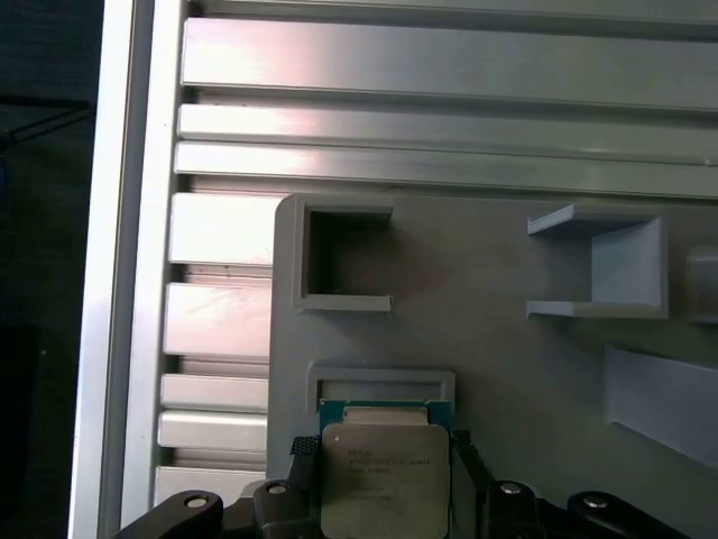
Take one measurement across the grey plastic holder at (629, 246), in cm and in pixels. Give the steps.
Real span: about 3.7 cm
Edge pixels: (596, 317), (598, 207)
Span in the image = sqrt((598 - 596)^2 + (317 - 207)^2) = 110 px
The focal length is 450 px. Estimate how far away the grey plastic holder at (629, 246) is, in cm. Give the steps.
Distance from the camera = focal length * real span / span in the image = 450 * 3.7 / 110 = 15.1 cm
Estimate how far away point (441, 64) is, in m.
0.198
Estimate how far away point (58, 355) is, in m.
1.048
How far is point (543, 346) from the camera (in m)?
0.186
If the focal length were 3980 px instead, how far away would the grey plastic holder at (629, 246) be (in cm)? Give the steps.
Distance from the camera = focal length * real span / span in the image = 3980 * 3.7 / 110 = 133.9 cm
